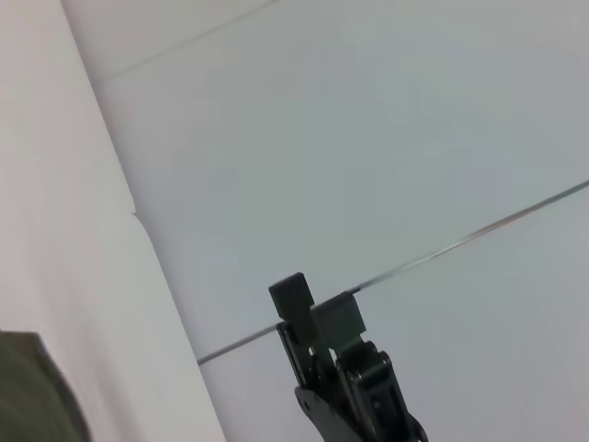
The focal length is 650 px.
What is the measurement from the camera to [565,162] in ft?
2.29

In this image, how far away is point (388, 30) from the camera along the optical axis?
2.507ft

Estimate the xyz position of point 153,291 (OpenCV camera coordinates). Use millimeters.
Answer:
(-143, 72, 662)

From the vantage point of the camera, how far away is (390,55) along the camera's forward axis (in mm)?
756

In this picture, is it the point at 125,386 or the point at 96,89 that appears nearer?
the point at 125,386

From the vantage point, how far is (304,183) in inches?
28.94

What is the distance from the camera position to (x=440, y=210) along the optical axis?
70.5cm

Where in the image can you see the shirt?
(9, 409)

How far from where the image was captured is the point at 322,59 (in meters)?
0.77

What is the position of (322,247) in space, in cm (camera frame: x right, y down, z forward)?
(3.1, 2.9, 71.5)

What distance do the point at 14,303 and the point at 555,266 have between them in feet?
1.72

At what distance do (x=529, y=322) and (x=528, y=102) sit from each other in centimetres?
24.1

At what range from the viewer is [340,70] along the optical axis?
761mm

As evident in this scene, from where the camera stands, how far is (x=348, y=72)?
2.489 feet

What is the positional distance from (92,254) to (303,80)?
351 millimetres

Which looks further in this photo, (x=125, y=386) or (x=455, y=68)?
(x=455, y=68)

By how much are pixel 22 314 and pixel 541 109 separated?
0.57 metres
